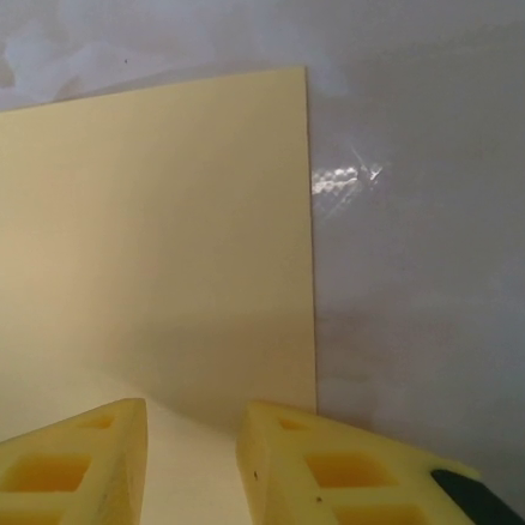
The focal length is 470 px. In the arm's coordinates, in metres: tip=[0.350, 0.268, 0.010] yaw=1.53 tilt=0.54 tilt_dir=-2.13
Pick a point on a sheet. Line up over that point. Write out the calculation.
Sheet: pixel (125, 225)
Going straight down, the gripper lands at: (208, 412)
Gap right in the image ≈ -0.019 m
Gap up in the image ≈ 0.037 m
Image right, in the arm's axes = (cos(yaw), sin(yaw)) = (cos(1.53), sin(1.53)) = (0.041, 0.999)
Image up, in the arm's axes = (-sin(yaw), cos(yaw)) = (-0.999, 0.041)
Move = gap right × image right + gap up × image up = -0.019 × (0.041, 0.999) + 0.037 × (-0.999, 0.041) = (-0.038, -0.017) m
Goal = tip + move = (0.350, 0.268) + (-0.038, -0.017) = (0.312, 0.251) m
Length of the move = √((-0.038)² + (-0.017)²) = 0.042 m
Already lined up (within 0.02 m)? 0.042 ≥ 0.02, so no
